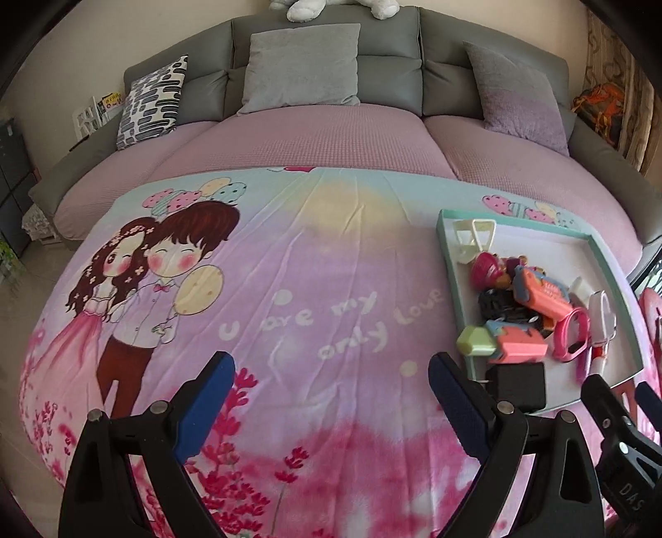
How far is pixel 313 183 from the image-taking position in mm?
355

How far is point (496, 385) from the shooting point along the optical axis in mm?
153

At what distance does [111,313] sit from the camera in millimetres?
231

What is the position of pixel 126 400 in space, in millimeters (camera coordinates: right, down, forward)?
(-200, 114, 171)

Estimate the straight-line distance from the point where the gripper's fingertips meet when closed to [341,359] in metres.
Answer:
0.08

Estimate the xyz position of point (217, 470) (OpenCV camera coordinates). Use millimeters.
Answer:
(-87, 143, 143)

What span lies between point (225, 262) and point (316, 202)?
141mm

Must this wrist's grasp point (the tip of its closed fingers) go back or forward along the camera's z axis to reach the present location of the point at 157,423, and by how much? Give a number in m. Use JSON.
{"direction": "back", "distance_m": 0.072}

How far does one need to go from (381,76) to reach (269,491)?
1046 millimetres

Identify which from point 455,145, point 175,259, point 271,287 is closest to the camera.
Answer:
point 271,287

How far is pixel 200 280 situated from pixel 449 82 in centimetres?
98.5

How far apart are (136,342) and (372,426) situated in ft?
0.81

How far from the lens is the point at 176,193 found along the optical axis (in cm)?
37.5

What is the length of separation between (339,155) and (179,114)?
34.93 inches

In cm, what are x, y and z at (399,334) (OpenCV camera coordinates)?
(6.0, 4.3, 21.3)

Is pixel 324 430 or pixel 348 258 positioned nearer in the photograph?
pixel 324 430

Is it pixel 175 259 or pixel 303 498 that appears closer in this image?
pixel 303 498

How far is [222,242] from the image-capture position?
28.6 centimetres

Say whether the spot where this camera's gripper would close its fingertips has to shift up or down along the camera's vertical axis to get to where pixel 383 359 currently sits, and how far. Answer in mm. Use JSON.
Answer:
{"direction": "down", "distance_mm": 27}

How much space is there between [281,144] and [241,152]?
88mm

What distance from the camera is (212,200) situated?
0.34m

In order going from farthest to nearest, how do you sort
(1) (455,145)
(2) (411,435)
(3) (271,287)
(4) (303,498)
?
(1) (455,145) → (3) (271,287) → (2) (411,435) → (4) (303,498)

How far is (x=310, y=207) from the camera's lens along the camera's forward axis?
0.32 meters

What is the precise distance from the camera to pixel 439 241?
0.896 ft

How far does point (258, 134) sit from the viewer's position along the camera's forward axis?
523 millimetres

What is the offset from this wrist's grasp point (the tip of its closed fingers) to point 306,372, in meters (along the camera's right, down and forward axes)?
(-0.018, 0.036, 0.067)

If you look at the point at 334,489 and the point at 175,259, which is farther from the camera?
the point at 175,259
